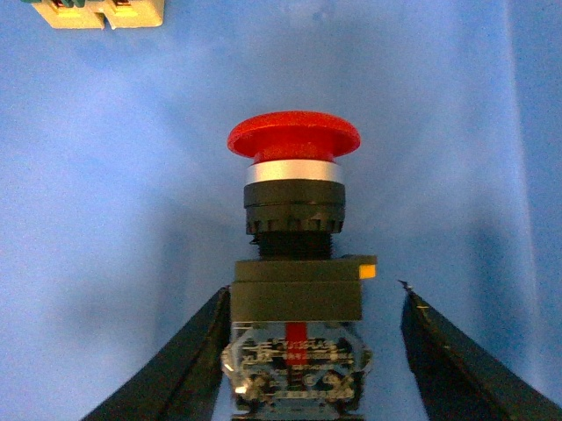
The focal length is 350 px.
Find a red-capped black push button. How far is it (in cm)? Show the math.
Pixel: (295, 149)
Edges: (228, 138), (359, 135)
Size in pixels = √((359 - 228)² + (138 - 135)²) = 131 px
Actual size ≈ 3.3 cm
Depth = focal length × actual size / size in pixels = 350 × 3.3 / 131 = 8.8 cm
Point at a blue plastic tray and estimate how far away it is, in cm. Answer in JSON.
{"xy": [105, 193], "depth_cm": 12.5}
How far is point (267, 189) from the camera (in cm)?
8.7
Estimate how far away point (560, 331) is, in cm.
11.1
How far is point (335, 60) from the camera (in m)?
0.13
